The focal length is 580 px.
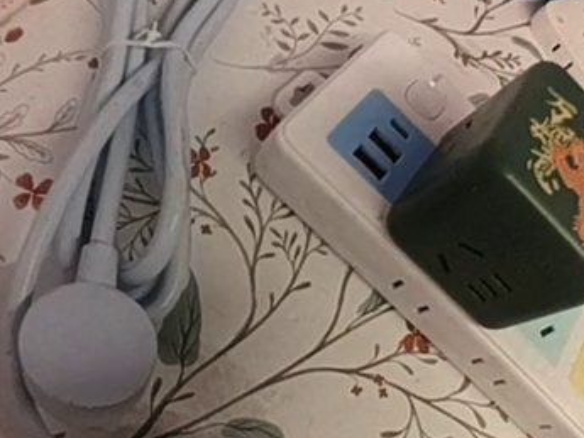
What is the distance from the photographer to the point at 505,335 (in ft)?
0.616

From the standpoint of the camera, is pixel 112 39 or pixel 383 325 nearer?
pixel 112 39

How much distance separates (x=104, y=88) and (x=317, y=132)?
7.1 cm

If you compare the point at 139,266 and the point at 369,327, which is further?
the point at 369,327

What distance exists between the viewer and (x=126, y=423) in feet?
0.538

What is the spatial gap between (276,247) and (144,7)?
0.099 metres

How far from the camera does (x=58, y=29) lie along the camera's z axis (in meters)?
0.199

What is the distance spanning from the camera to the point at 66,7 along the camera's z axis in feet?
0.668

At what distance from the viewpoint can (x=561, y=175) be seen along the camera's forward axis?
139mm

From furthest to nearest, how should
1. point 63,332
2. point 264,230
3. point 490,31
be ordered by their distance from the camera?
1. point 490,31
2. point 264,230
3. point 63,332

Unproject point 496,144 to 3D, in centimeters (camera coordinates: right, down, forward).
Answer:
(5.1, -1.8, 13.7)

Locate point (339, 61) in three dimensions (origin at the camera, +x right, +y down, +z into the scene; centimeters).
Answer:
(2.0, -6.8, 24.1)

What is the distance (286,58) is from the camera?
23.1cm

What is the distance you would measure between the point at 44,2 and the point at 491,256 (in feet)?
0.609

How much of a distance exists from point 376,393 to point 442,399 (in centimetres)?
2.9

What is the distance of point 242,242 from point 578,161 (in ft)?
0.367

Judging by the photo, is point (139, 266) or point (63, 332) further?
point (139, 266)

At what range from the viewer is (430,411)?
0.202m

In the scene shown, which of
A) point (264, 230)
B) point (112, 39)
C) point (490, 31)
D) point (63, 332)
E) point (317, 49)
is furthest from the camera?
point (490, 31)

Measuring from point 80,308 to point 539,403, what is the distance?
0.158m

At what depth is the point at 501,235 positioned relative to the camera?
146mm

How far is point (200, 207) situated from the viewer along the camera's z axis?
7.75 inches

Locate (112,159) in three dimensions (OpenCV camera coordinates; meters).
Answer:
(-0.056, -0.018, 0.172)
